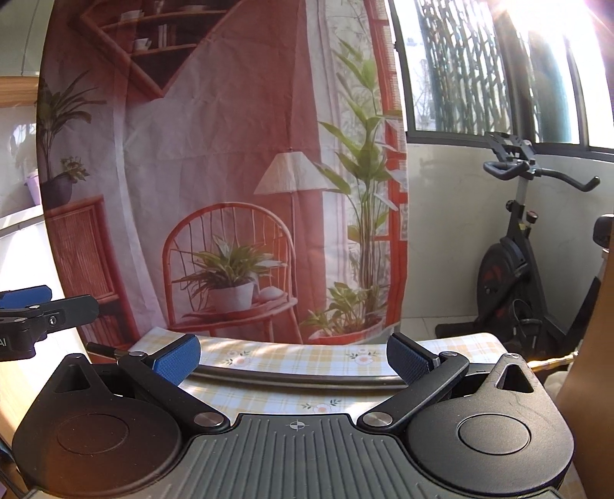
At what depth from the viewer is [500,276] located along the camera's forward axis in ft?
3.426

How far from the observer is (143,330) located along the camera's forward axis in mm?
765

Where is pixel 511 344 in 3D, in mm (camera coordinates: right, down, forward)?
(724, 252, 727)

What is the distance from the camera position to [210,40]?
59.2 cm

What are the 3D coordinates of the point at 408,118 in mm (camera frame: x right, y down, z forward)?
(610, -800, 1297)

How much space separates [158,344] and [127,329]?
0.163m

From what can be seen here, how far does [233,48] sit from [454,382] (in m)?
0.890

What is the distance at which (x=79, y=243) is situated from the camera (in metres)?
0.617

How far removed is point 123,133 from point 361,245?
0.837m

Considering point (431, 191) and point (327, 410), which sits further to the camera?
point (431, 191)

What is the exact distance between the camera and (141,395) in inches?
2.73

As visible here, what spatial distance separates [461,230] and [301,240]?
3.161ft

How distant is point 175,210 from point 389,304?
0.871 meters

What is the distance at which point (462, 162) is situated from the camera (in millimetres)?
1215

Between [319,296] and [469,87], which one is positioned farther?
[469,87]

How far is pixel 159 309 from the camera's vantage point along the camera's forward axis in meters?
0.781

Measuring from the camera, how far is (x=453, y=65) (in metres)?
1.118

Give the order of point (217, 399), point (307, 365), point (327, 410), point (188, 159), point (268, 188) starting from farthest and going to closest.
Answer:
point (268, 188), point (188, 159), point (307, 365), point (217, 399), point (327, 410)

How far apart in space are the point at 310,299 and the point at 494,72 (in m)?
1.663

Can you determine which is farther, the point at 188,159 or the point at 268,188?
the point at 268,188

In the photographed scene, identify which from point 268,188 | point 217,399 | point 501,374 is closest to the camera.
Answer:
point 501,374

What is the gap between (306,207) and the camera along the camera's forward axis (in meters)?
0.867

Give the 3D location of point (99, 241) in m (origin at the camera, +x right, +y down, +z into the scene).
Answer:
(-0.527, -0.073, 0.644)
